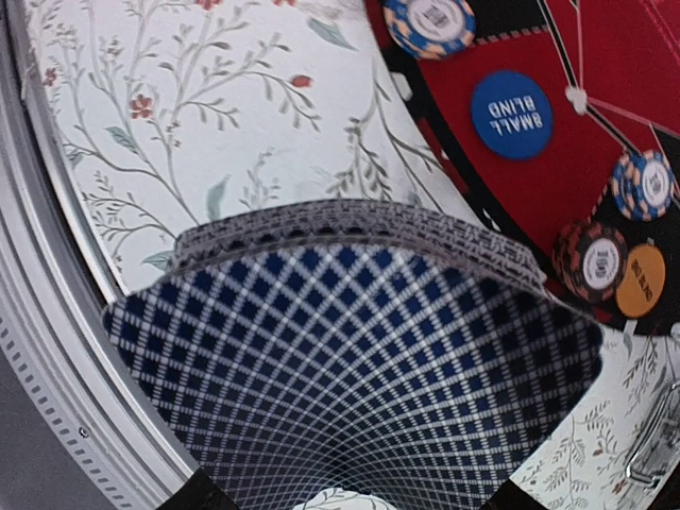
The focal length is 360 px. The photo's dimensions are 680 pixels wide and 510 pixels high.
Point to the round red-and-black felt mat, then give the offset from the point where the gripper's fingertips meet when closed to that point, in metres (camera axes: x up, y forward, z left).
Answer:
(627, 64), offset (0.172, 0.065, -0.180)

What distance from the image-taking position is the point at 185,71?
174 mm

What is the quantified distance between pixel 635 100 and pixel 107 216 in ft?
1.11

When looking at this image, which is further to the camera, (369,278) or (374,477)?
(374,477)

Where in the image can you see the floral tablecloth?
(191, 96)

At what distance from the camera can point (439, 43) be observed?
150 millimetres

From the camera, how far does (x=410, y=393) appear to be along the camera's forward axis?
0.165 feet

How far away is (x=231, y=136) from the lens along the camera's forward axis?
18.0 cm

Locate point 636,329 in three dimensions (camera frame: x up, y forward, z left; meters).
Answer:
(-0.053, 0.190, -0.204)

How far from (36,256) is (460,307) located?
0.922 ft

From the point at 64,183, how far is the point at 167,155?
85mm

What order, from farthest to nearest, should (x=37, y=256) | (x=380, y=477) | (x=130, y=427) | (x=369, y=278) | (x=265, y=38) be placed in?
1. (x=130, y=427)
2. (x=37, y=256)
3. (x=265, y=38)
4. (x=380, y=477)
5. (x=369, y=278)

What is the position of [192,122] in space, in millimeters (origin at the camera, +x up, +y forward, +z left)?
(72, 179, 82)

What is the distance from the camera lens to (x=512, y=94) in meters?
0.17

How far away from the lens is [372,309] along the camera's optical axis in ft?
0.14

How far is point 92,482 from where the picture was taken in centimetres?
23.3

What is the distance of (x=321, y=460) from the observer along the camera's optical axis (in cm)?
7.1

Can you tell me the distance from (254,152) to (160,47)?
0.300 feet

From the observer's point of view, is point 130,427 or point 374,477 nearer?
point 374,477
